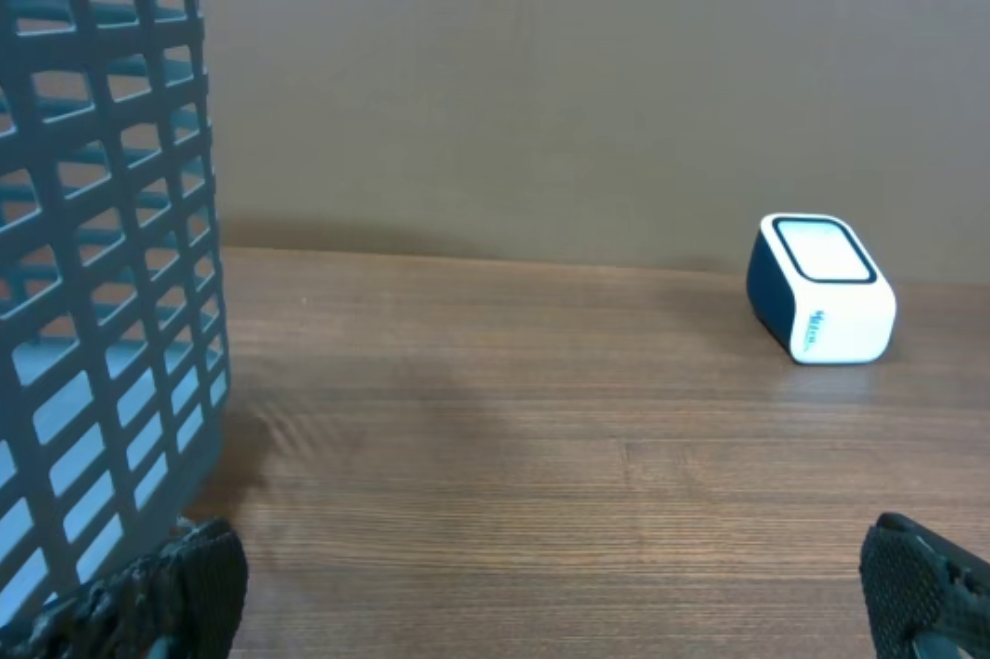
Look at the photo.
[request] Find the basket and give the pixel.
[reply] (73, 280)
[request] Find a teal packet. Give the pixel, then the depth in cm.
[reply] I'd need a view that shows the teal packet, and this one doesn't.
